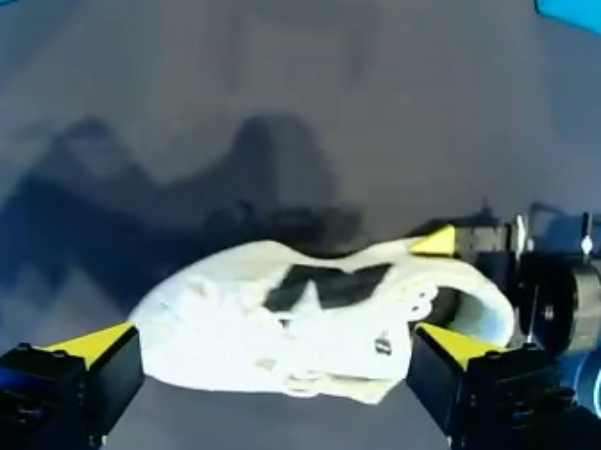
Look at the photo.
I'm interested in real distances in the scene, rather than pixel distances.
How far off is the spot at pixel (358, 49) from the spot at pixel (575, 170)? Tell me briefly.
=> My estimate is 295 mm.
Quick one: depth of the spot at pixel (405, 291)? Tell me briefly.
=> Maybe 247 mm.
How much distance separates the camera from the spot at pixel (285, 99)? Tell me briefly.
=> It's 293 mm away.
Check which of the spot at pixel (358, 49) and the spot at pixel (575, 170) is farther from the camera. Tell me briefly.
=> Looks like the spot at pixel (575, 170).
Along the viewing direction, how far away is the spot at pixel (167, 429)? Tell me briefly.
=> Somewhere near 333 mm.
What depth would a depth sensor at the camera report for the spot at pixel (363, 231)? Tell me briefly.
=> Its depth is about 324 mm.
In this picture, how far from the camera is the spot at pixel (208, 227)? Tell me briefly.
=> It's 303 mm away.
